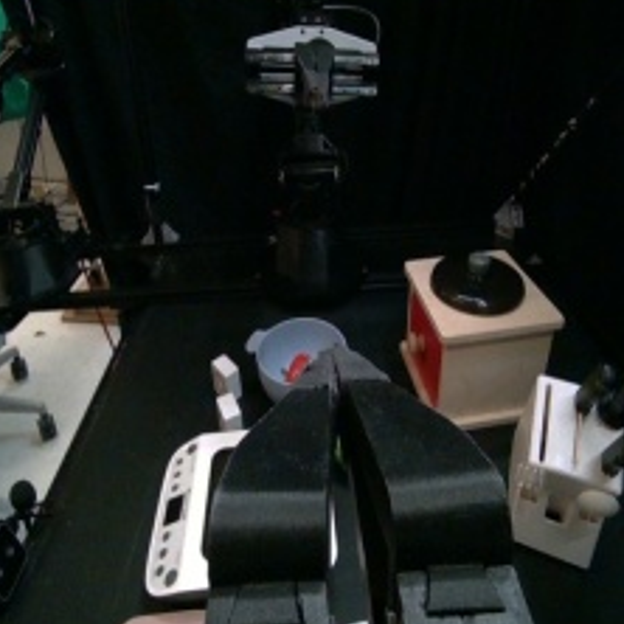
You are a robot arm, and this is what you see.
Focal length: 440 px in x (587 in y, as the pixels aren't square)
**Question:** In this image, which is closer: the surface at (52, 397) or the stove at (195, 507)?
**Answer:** The stove at (195, 507)

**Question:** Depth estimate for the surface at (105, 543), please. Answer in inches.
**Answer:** About 18.0 inches

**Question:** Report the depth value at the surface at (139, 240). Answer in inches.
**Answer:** About 37.6 inches

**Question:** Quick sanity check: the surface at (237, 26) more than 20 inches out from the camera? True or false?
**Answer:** True

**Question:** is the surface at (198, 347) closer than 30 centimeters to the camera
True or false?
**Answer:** False

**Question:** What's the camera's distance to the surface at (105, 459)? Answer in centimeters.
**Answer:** About 54.2 centimeters

